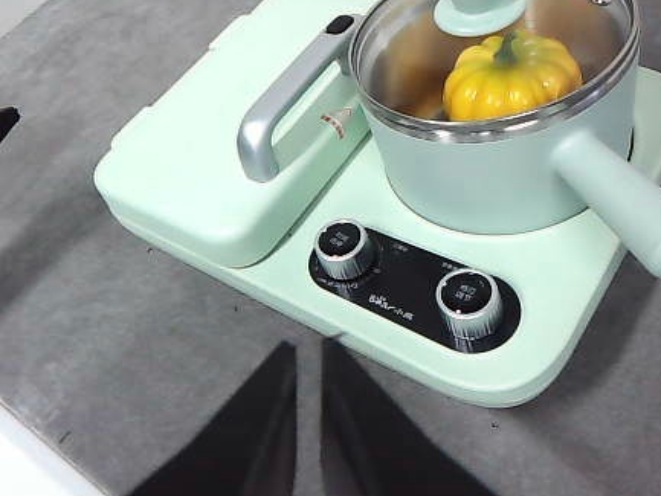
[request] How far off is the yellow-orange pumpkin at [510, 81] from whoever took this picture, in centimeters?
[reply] around 41cm
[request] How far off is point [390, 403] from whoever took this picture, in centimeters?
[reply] around 10cm
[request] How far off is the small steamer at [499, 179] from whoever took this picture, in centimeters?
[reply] around 37cm
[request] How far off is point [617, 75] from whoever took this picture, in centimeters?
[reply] around 34cm
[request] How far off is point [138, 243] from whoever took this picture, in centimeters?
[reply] around 57cm
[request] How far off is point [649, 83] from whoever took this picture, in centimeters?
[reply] around 44cm
